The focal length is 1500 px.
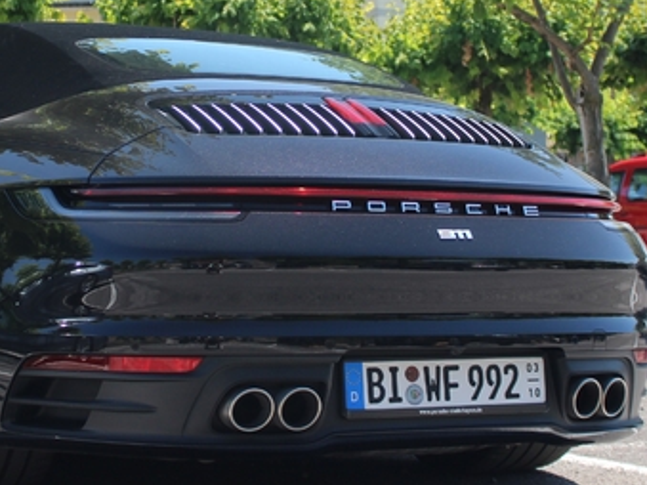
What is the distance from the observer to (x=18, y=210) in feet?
12.5

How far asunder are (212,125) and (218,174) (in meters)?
0.27

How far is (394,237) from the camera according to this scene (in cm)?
383

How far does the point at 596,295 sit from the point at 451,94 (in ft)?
94.9

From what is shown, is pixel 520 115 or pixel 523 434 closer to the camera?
pixel 523 434

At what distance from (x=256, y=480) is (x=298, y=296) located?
3.96 feet

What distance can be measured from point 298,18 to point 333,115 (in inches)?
1157

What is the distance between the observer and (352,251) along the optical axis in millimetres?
3755

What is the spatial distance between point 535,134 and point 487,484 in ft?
158

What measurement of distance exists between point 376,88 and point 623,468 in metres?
1.61

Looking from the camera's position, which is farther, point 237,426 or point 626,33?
point 626,33

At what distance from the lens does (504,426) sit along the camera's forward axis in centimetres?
402

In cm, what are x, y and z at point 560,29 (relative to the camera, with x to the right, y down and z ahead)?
(483, -436, 3096)

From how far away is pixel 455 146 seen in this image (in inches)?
166

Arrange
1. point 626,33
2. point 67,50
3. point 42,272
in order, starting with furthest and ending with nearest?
point 626,33 > point 67,50 > point 42,272

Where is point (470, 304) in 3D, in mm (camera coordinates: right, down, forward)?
(380, 160, 3929)

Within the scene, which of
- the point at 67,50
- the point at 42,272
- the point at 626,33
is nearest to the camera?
the point at 42,272

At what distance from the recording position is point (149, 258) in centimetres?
360

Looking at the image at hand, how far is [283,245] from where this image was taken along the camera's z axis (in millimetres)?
3678

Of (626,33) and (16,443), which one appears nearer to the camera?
(16,443)

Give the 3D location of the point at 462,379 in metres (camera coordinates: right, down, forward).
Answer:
(0.36, 0.36, 3.96)

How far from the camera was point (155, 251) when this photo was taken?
3.61 m

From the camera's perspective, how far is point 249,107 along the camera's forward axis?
412cm
